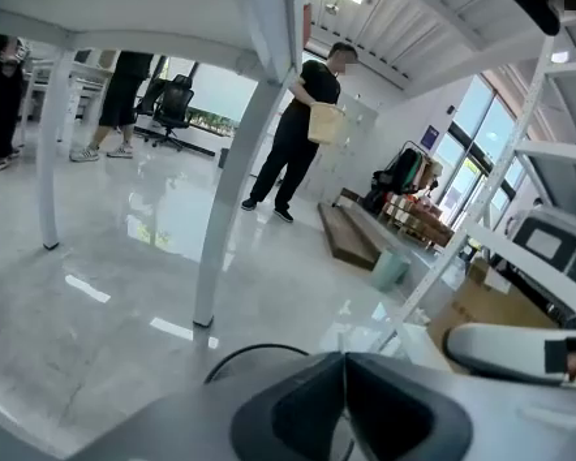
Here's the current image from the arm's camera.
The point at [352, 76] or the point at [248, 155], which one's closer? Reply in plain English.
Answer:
Pretty sure it's the point at [248, 155].
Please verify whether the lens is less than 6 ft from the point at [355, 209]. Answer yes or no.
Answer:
No
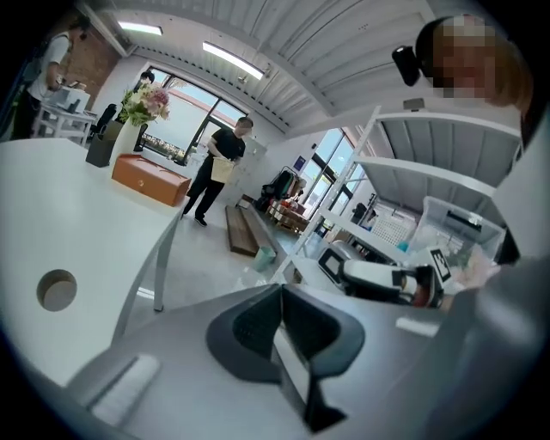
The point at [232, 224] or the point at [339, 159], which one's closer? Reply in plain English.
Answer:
Pretty sure it's the point at [232, 224].
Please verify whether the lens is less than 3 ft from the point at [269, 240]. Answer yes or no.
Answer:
No
